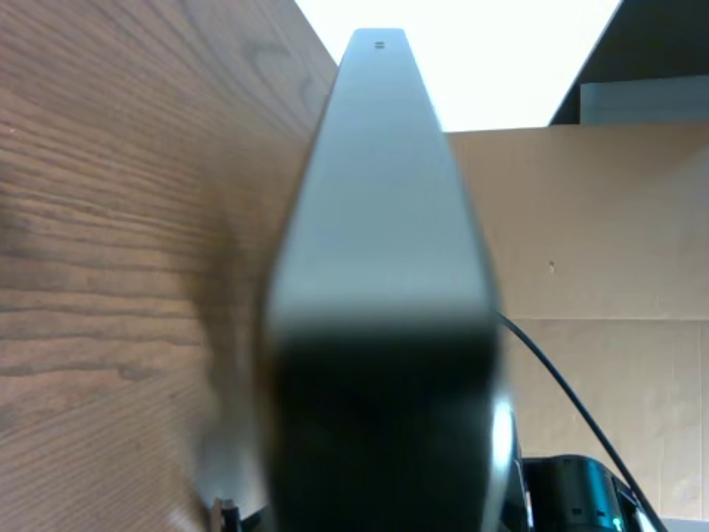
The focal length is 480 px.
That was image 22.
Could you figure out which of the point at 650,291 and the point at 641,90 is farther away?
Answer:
Between the point at 650,291 and the point at 641,90, the more distant from the lens is the point at 641,90.
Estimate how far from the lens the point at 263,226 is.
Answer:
The z-distance from the camera to the point at 263,226 is 17.9 inches.
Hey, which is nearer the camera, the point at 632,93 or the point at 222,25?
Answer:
Of the point at 632,93 and the point at 222,25, the one in front from the camera's view is the point at 222,25.
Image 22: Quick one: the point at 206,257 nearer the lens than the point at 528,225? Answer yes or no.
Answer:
yes
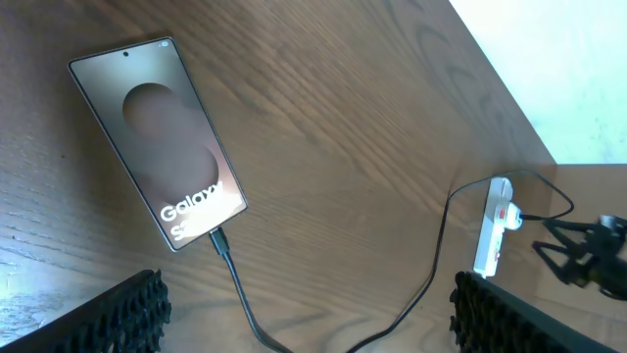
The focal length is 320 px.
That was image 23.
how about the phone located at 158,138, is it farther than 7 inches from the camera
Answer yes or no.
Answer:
yes
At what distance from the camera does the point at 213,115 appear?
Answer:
Relative to the camera, the point at 213,115 sits at a depth of 11.4 inches.
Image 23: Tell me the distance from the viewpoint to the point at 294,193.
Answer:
Relative to the camera, the point at 294,193 sits at a depth of 13.9 inches.
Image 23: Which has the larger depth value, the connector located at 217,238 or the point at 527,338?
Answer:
Looking at the connector located at 217,238 and the point at 527,338, the one further back is the connector located at 217,238.
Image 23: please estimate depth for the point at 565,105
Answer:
From the lens, the point at 565,105 is about 28.8 inches away.
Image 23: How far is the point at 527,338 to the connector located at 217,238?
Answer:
The real-world distance between the point at 527,338 and the connector located at 217,238 is approximately 10.3 inches.
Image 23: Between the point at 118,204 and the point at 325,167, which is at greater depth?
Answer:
Seen from the camera, of the point at 118,204 and the point at 325,167 the further one is the point at 325,167.
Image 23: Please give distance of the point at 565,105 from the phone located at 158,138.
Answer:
The segment joining the point at 565,105 and the phone located at 158,138 has a length of 34.0 inches.
